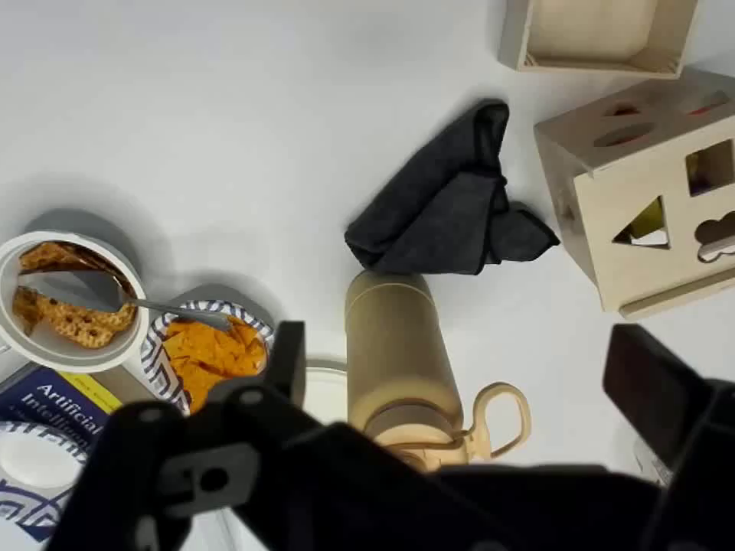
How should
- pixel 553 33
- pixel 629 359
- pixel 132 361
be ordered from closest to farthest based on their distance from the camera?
pixel 629 359
pixel 553 33
pixel 132 361

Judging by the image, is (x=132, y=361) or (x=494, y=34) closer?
(x=494, y=34)

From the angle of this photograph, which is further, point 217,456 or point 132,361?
point 132,361

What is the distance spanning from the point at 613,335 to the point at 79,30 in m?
0.502

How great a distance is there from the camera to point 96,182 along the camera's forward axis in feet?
1.759

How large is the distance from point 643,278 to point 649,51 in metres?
0.192

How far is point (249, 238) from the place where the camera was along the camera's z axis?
0.569 meters

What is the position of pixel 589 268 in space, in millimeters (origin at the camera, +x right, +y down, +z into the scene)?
(182, -5, 468)

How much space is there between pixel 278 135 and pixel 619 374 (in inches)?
16.82

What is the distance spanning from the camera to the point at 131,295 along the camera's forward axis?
561mm

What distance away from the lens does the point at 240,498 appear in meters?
0.115

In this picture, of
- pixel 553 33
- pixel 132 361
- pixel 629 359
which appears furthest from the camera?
pixel 132 361

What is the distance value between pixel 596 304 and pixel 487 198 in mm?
199

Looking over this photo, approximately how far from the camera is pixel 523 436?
547mm

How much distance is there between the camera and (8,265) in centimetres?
53.6

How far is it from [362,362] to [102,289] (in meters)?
0.283

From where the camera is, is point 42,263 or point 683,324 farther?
point 683,324

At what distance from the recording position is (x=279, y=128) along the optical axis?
0.519 m

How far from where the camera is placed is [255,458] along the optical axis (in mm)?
108

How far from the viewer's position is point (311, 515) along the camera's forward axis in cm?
9.6

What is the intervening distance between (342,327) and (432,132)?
23.0 cm

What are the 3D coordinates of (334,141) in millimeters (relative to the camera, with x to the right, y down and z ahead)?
(-32, -126, 527)

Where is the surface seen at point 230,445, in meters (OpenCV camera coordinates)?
(-0.027, 0.034, 0.111)
